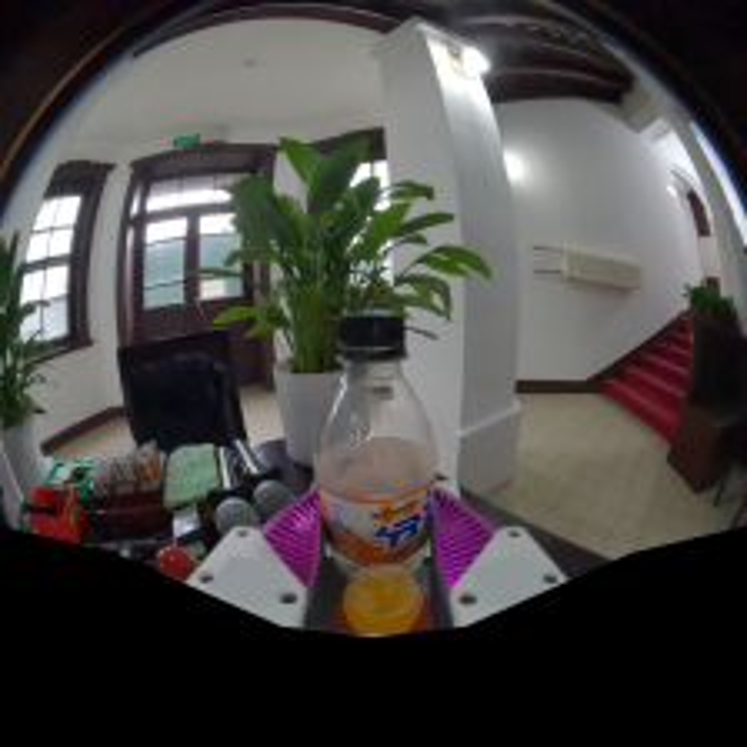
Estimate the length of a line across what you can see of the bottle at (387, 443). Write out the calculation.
Real size ≈ 4.4 cm
Edge pixels: (318, 443), (431, 443)
Size in pixels = 431 − 318 = 113 px
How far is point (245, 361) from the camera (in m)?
3.252
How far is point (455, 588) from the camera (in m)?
0.063
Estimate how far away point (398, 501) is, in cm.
10.0
